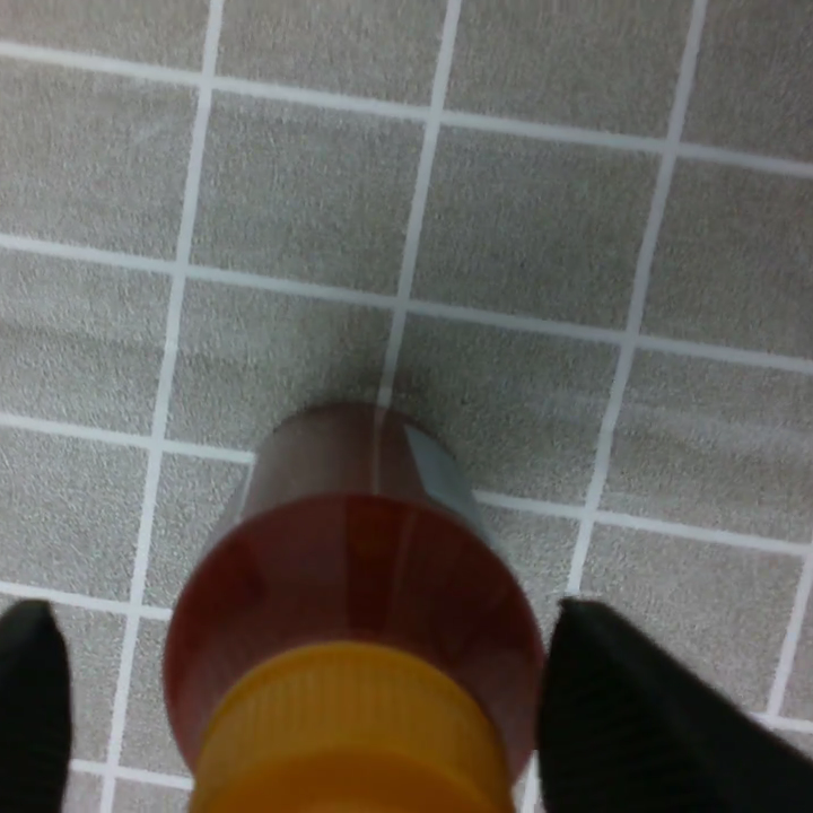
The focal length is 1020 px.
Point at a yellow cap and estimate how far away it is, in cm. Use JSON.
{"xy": [355, 734], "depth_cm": 8.6}
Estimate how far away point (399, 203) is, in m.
0.22
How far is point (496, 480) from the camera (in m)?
0.23
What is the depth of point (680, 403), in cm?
22.4
